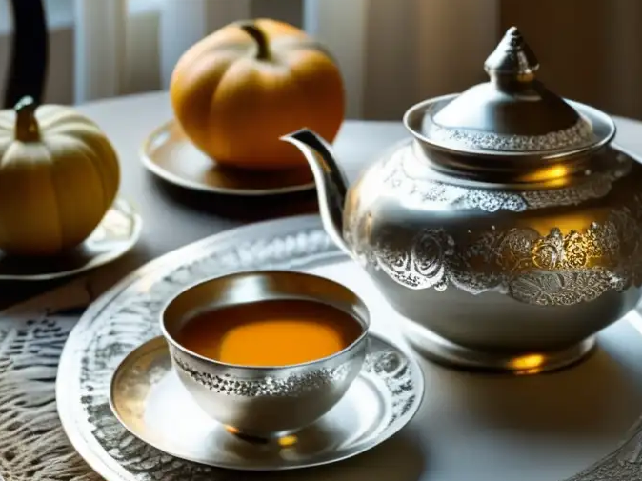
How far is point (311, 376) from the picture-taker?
63 cm

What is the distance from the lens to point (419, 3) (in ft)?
5.54

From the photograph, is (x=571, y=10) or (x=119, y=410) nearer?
(x=119, y=410)

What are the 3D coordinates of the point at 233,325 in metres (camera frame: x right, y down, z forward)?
(-0.05, 0.05, 0.70)

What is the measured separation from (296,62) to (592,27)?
3.21 ft

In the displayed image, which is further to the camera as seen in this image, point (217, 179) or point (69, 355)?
point (217, 179)

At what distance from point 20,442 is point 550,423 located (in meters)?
0.29

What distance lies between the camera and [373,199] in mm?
739

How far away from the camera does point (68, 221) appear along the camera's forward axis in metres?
0.90

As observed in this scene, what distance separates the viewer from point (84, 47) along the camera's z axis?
5.12ft

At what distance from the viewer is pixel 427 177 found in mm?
721

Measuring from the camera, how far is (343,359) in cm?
64

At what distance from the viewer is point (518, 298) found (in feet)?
2.25

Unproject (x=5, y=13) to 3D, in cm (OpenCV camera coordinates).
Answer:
(-43, -31, 171)

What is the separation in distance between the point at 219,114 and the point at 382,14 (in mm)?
702

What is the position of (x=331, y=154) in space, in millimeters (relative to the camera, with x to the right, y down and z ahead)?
(7, -55, 808)

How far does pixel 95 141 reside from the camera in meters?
0.92

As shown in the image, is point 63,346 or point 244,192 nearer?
point 63,346

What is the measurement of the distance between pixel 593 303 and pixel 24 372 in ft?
1.12

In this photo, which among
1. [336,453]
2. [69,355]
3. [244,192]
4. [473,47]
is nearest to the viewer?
[336,453]

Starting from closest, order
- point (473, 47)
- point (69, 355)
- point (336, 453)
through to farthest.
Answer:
point (336, 453) → point (69, 355) → point (473, 47)

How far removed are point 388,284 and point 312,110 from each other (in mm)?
335
